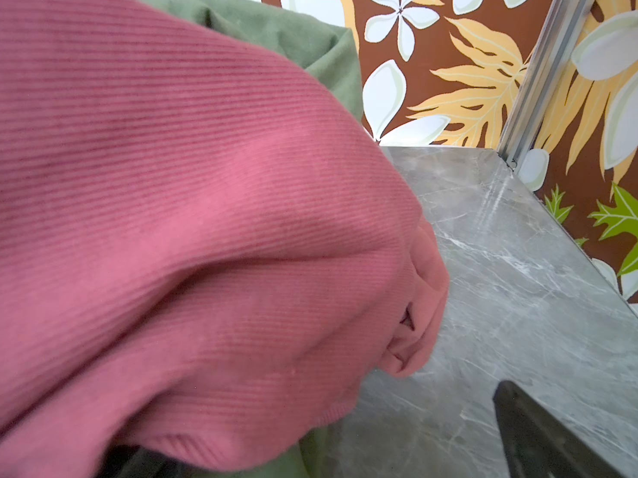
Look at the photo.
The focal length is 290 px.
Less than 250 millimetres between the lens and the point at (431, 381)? yep
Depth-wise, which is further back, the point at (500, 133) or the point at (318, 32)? point at (500, 133)
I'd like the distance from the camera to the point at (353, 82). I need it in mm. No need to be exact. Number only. 189
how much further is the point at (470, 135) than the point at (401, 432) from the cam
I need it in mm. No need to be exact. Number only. 285
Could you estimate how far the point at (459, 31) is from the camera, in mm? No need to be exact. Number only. 368
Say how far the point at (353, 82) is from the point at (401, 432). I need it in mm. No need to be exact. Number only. 207
